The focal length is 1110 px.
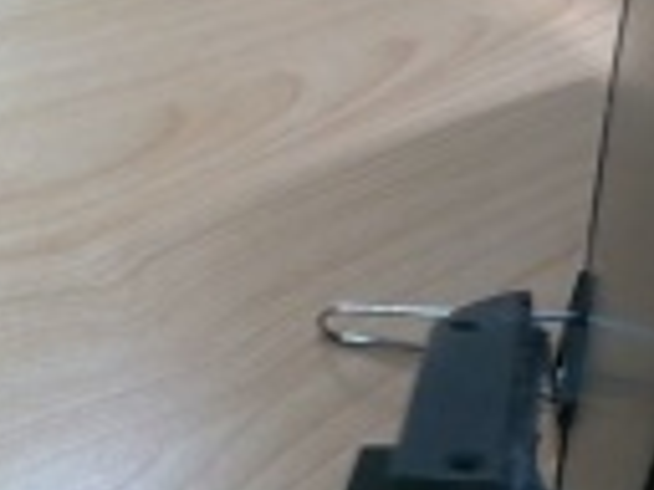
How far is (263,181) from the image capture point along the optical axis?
1.115 feet

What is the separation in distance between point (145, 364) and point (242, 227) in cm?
5.4

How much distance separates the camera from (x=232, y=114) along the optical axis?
35.3 centimetres

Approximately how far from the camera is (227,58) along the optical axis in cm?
36.7

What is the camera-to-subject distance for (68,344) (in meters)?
0.292

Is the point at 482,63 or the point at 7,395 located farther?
the point at 482,63

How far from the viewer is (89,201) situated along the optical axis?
0.320 meters

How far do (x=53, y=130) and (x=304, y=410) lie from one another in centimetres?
10.7

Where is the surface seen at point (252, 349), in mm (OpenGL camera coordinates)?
(-19, -28, -304)

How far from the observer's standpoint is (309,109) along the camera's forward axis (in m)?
0.362

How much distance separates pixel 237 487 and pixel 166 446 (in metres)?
0.020

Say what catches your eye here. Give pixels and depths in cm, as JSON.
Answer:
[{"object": "small metal paper clip", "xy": [380, 329], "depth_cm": 31.8}]

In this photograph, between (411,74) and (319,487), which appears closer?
(319,487)

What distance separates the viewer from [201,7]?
37.7 cm

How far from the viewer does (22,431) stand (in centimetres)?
27.5

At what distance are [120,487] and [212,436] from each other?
0.026 meters

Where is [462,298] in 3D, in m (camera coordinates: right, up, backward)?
(0.041, -0.016, -0.332)

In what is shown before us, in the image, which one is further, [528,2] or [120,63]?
[528,2]
